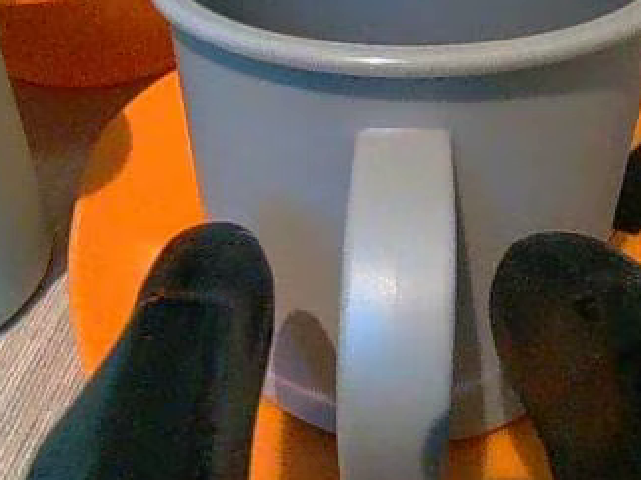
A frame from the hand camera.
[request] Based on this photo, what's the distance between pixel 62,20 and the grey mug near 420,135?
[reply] about 148 mm
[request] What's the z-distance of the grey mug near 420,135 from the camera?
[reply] about 104 mm
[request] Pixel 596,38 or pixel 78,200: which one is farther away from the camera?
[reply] pixel 78,200
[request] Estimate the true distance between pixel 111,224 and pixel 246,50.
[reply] about 94 mm
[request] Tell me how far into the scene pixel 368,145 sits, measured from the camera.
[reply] about 103 mm
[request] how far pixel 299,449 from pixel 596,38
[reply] about 85 mm
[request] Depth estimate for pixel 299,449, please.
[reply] about 144 mm
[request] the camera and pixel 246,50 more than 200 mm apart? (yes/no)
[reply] no
